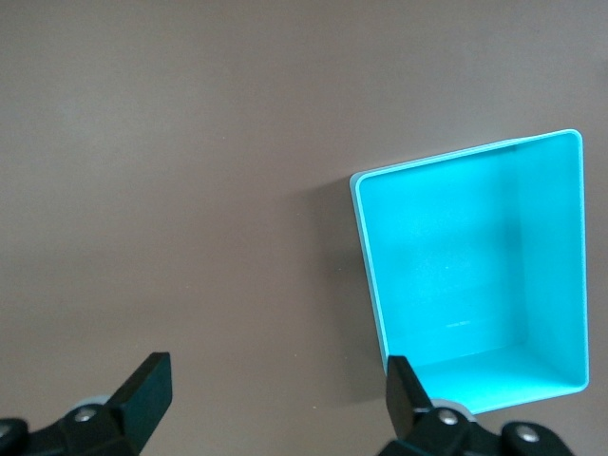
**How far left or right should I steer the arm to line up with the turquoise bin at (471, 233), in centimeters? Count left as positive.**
-24

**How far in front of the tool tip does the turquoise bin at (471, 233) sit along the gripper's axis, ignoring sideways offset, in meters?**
0.34

